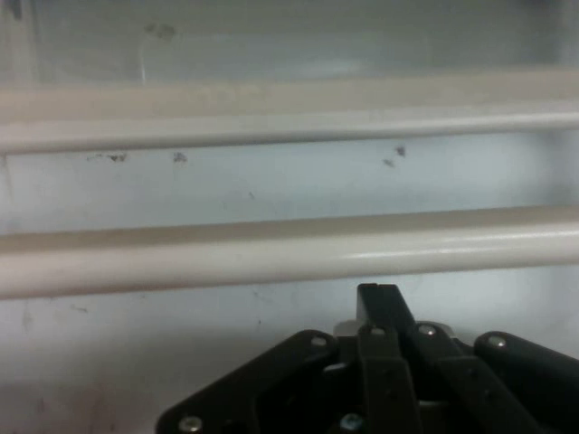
**Question:** What is the distance between the camera and the spot at [348, 295], in mm?
**Answer:** 279 millimeters

**Question:** Distance, the spot at [349, 296] to the spot at [122, 170], in mm?
**Answer:** 133 millimeters

**Question:** Tell me the distance between the camera and the spot at [239, 207]. In mm, please.
**Answer:** 282 millimeters

**Question:** If I'm looking through this camera, how far away is the spot at [349, 296], in mm?
**Answer:** 280 millimeters

**Question:** Find the depth of the spot at [232, 189]. In mm, please.
**Answer:** 283 millimeters

